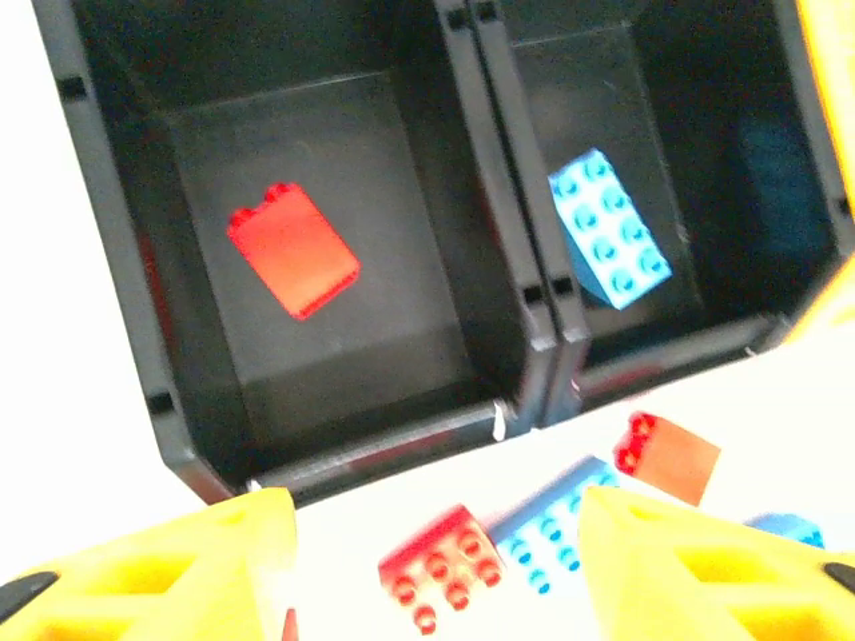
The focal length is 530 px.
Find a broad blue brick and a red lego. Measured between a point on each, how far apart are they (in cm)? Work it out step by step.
Broad blue brick: pixel (619, 261), depth ~ 22.9 cm
Red lego: pixel (283, 237), depth ~ 19.2 cm
Difference across the image ~ 13.6 cm
Depth difference = 22.9 - 19.2 = 3.7 cm
Straight-line distance = sqrt(difference across the image**2 + depth difference**2) = sqrt(13.6**2 + 3.7**2) = 14.1 cm
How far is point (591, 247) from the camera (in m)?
0.227
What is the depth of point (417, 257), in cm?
23.6
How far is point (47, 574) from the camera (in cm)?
6.4
